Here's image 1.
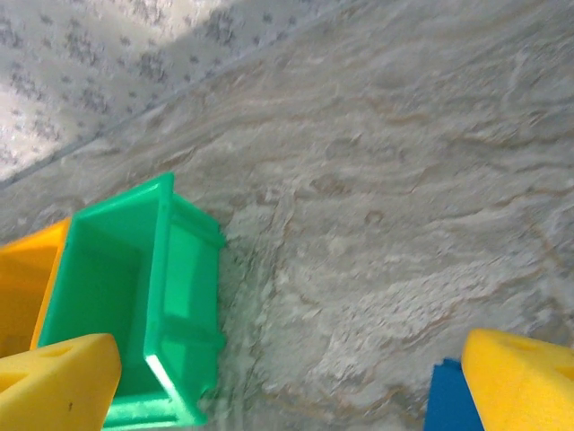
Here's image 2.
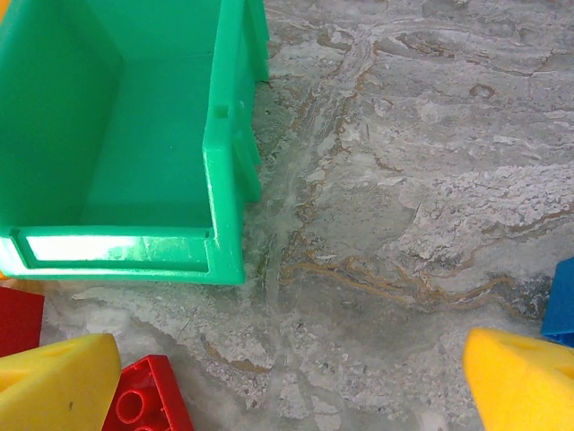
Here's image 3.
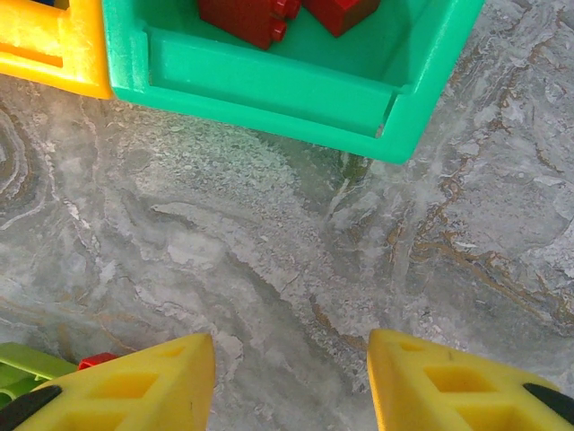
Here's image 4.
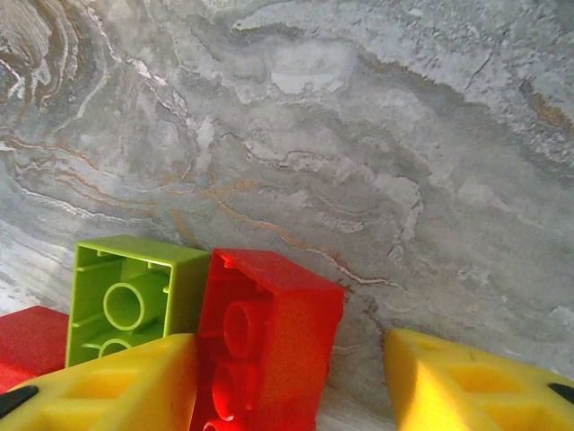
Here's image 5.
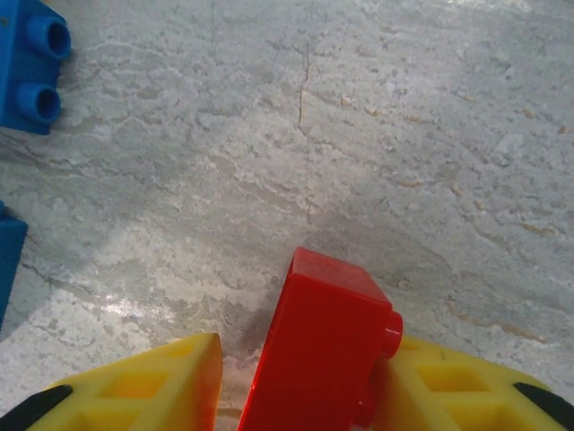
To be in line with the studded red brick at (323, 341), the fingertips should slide 0.006 metres to the right.
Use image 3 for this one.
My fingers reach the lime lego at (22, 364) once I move 0.091 metres to the left, 0.024 metres down and 0.016 metres forward.
